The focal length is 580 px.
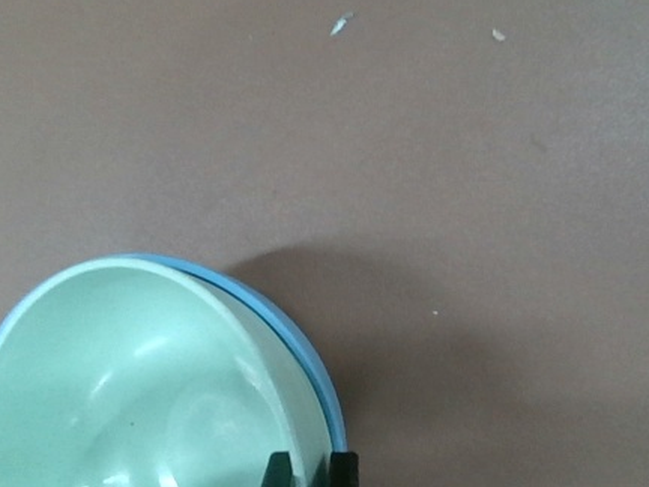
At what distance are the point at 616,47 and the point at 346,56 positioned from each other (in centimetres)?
9.2

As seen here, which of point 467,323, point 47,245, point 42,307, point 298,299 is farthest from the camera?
point 47,245

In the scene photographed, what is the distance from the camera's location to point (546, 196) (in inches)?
7.57

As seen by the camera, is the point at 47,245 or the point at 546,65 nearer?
the point at 546,65

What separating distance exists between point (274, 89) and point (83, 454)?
0.487ft

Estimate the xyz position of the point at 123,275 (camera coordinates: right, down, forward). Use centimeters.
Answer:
(-6.0, 1.0, 17.6)

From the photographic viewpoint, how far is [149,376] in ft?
0.678

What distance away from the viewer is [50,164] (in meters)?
0.259

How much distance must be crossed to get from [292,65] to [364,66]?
1.11 inches

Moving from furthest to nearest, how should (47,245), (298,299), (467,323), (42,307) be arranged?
(47,245) > (298,299) > (467,323) > (42,307)

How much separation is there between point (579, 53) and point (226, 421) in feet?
0.569

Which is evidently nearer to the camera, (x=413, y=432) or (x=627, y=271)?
(x=627, y=271)

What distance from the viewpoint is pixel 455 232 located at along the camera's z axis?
0.663ft

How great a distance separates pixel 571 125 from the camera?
7.48 inches

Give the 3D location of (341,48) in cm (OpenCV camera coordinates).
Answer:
(0.7, -7.1, 21.7)

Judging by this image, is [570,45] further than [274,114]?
No

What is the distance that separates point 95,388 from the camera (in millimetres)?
202

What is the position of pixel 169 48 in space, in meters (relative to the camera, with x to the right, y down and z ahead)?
(-0.062, -0.078, 0.240)

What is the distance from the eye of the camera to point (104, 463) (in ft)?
0.668

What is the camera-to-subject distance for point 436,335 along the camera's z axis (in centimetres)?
20.4

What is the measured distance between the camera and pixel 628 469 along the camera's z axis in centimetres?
18.3

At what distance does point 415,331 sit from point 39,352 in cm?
12.5

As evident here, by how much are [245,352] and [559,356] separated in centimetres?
10.6
